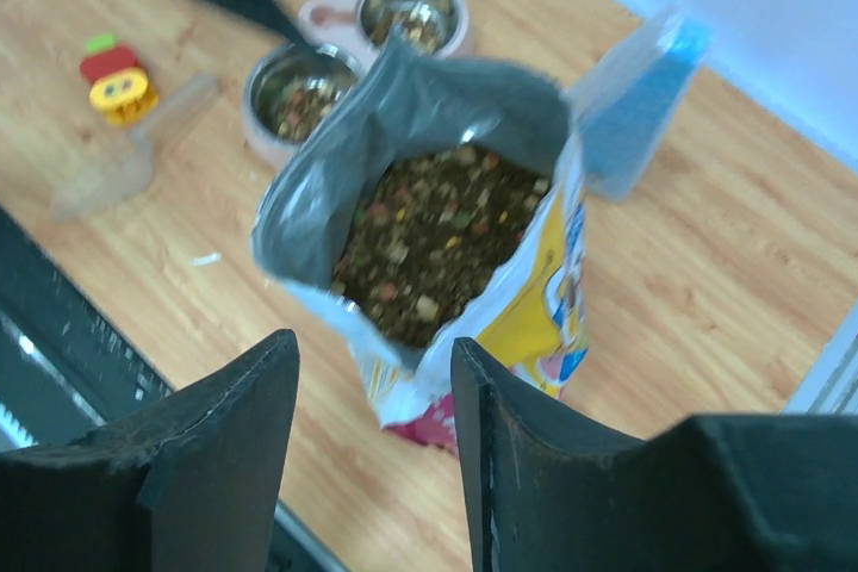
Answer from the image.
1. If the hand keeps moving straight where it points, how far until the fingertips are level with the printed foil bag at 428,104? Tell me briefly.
8.8in or so.
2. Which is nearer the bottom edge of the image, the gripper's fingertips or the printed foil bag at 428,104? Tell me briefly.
The gripper's fingertips are nearer the bottom of the image than the printed foil bag at 428,104.
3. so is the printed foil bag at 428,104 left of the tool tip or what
No
